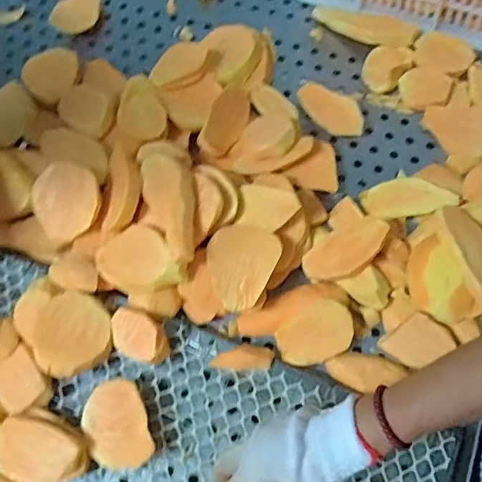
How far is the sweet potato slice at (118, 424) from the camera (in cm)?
50.8
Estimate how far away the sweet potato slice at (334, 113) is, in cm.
65.1
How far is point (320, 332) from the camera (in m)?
0.537
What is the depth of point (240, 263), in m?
0.537
